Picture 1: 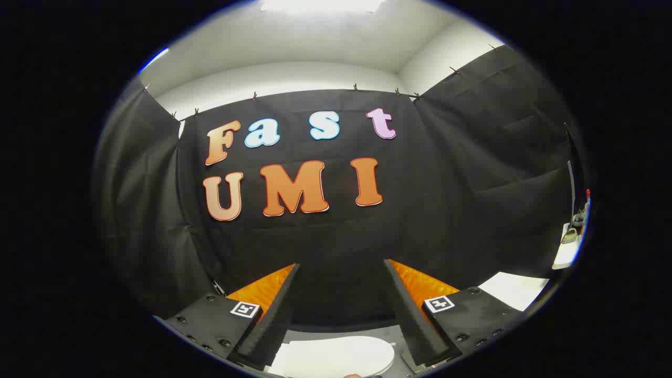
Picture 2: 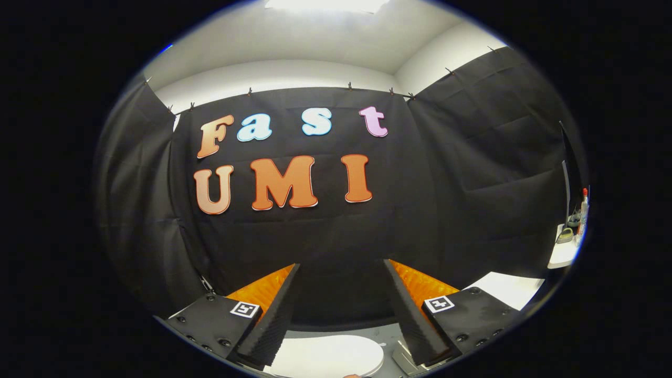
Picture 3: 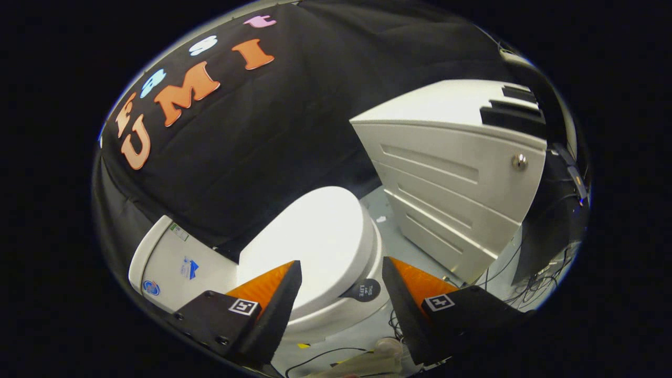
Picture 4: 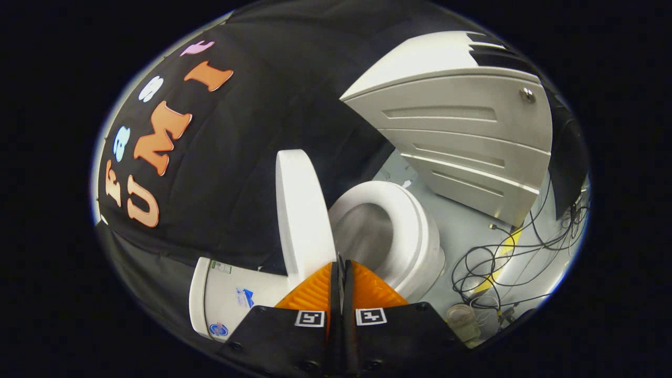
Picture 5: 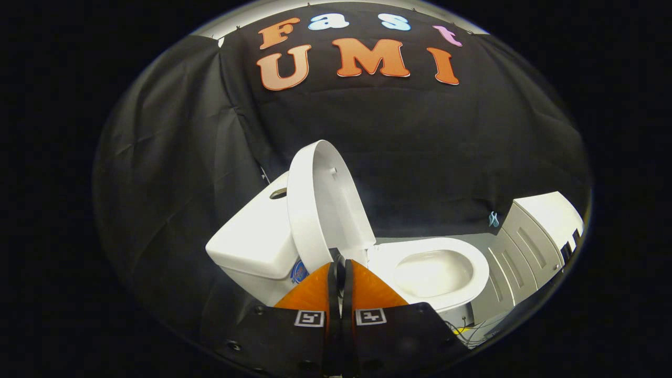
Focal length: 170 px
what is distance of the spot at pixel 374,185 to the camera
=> 1083 mm
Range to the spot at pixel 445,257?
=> 509 mm
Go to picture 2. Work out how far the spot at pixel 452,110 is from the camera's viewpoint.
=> 1074 mm
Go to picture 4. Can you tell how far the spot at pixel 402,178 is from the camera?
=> 903 mm
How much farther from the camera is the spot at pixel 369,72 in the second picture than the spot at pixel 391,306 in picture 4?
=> 2466 mm
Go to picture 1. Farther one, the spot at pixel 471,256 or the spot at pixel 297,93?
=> the spot at pixel 297,93
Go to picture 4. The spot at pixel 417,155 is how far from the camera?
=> 438 mm
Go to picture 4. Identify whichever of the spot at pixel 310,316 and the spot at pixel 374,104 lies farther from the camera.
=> the spot at pixel 374,104
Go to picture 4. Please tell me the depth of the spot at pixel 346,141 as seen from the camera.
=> 1025 mm
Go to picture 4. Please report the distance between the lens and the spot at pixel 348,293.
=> 90 mm
